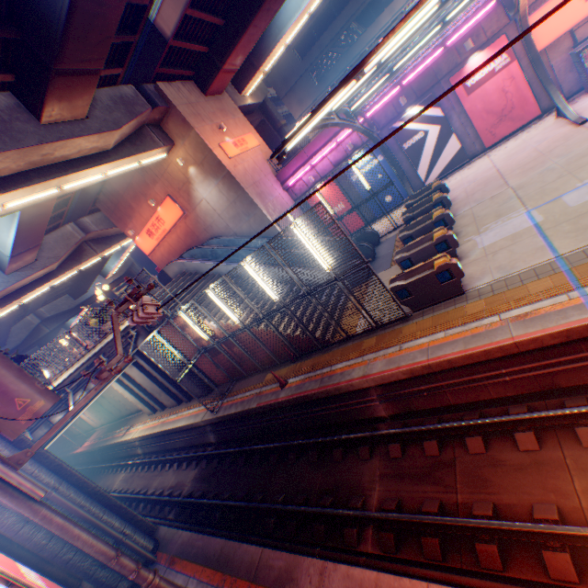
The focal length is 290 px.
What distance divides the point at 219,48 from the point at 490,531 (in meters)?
24.4

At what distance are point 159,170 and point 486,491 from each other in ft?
75.8

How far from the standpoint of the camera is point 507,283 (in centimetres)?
811

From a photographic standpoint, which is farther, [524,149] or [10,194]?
[524,149]

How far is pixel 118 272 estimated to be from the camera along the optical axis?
47719 mm

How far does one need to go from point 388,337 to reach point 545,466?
4.91 m

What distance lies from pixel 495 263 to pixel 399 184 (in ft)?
39.7

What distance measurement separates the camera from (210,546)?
26.4ft

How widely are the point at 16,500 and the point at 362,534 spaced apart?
6743 mm

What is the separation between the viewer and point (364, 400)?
949 centimetres

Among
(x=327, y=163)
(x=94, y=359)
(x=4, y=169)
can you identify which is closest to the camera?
(x=4, y=169)

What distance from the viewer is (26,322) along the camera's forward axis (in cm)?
3719

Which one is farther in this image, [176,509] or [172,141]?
[172,141]

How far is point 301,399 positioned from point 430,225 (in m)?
8.58

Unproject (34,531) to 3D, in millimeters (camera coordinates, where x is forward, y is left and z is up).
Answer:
(7887, 6962, -6371)

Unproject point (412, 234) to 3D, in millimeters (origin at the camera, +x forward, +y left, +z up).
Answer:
(12430, -5030, 2505)

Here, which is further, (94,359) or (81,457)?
(81,457)

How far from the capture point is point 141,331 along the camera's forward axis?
52.3ft

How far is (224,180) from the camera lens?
1897 cm

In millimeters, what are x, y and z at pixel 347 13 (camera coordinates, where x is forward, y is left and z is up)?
(30891, -5647, 29491)

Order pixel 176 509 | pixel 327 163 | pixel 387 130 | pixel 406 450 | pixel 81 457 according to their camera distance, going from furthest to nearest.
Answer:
pixel 81 457 > pixel 327 163 > pixel 387 130 > pixel 176 509 > pixel 406 450

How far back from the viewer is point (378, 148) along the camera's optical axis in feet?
56.0

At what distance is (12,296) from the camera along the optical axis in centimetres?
2108
